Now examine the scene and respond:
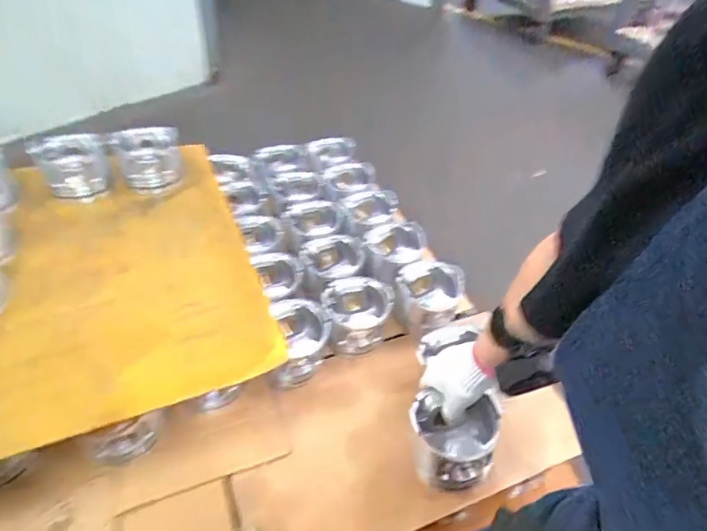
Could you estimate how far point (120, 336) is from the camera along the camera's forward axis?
667 millimetres

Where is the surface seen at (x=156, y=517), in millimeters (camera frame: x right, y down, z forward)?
(-250, 319, 602)

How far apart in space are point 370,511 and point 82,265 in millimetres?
570

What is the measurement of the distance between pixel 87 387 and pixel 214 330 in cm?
17.6

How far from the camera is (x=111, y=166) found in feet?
2.859

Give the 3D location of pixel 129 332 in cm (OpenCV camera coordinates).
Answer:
(-31.9, 9.5, 67.6)

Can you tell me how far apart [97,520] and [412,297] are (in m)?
0.547

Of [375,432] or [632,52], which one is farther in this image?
[632,52]

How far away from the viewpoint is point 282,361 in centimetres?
66.1

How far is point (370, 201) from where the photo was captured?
3.297ft

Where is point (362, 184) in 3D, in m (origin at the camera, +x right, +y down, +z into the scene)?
(0.019, -0.177, 1.037)

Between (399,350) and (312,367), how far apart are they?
0.525 feet

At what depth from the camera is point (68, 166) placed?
85.4cm

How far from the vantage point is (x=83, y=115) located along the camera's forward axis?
4.714ft

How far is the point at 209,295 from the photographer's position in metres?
0.752

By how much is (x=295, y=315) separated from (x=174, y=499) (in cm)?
29.8

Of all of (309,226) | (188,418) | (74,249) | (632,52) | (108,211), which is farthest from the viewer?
(632,52)

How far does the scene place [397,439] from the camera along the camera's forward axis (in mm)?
712

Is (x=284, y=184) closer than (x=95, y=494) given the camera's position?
No

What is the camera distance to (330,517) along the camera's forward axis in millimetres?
625

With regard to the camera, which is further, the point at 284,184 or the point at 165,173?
the point at 284,184

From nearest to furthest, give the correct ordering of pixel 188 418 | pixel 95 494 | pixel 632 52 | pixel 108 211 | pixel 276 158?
pixel 95 494
pixel 188 418
pixel 108 211
pixel 276 158
pixel 632 52

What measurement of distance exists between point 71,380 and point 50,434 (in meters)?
0.081
